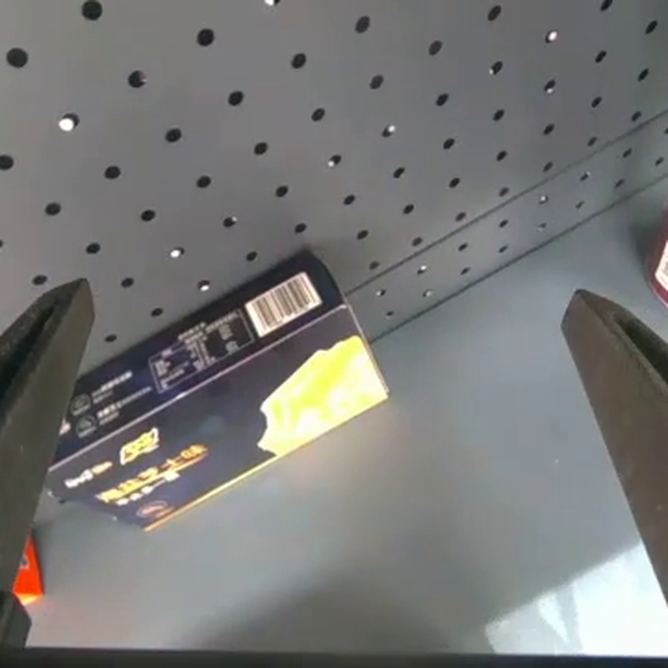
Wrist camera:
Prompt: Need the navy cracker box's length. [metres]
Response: 0.163 m.

